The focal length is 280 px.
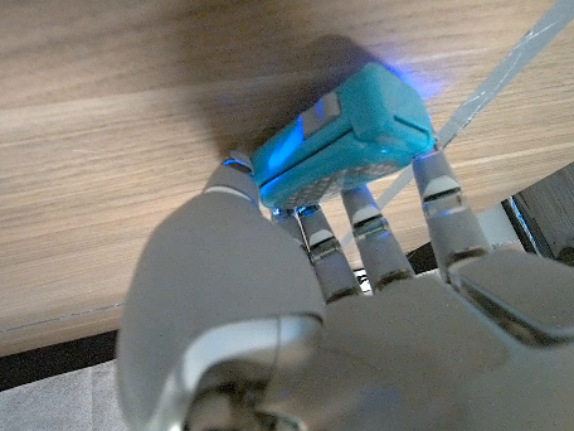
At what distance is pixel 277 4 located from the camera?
0.255 feet

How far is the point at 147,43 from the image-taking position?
77 millimetres

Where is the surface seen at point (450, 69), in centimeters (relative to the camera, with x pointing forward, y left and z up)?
(11.8, -6.5, 5.3)

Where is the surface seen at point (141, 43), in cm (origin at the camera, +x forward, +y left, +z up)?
(7.6, 4.0, 4.3)

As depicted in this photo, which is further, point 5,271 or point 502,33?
point 5,271

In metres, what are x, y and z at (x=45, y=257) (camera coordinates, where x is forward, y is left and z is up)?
(0.160, 0.146, -0.023)

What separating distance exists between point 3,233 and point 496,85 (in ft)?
0.799

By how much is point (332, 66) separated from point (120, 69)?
0.068 m

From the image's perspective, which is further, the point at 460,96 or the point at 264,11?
the point at 460,96

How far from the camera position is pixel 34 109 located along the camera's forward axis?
0.083m

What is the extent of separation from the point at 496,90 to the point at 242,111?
0.120 metres

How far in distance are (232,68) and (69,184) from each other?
0.277 ft

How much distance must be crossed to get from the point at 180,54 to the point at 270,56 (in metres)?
0.027

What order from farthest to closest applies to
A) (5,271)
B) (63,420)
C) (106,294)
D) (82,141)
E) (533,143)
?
(63,420) > (106,294) > (533,143) > (5,271) > (82,141)

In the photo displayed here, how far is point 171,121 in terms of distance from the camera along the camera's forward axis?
0.101 m

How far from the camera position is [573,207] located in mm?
1354

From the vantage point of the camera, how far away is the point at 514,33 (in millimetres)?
111

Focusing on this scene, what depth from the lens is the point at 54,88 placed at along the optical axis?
0.261 ft

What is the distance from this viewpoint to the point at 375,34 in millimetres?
95

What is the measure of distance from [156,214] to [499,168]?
246mm

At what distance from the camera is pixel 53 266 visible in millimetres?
172

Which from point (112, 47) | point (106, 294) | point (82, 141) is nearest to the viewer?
point (112, 47)
